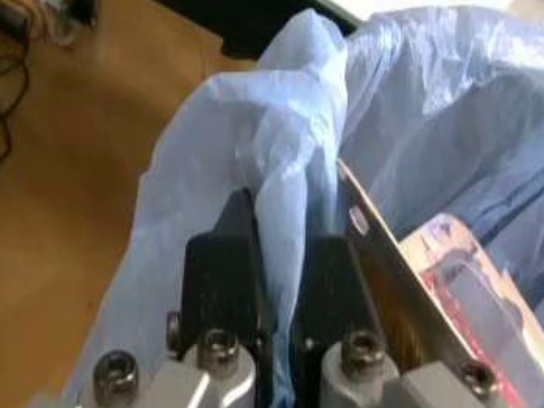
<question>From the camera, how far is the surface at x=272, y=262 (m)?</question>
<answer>0.109 m</answer>
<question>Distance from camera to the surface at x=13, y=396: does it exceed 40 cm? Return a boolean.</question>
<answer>true</answer>
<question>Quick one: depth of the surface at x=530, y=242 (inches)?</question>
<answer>8.4 in</answer>
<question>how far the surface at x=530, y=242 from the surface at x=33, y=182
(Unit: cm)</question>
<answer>103.2 cm</answer>
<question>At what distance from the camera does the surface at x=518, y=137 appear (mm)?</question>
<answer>203 mm</answer>
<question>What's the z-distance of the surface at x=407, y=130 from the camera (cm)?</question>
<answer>19.0 cm</answer>
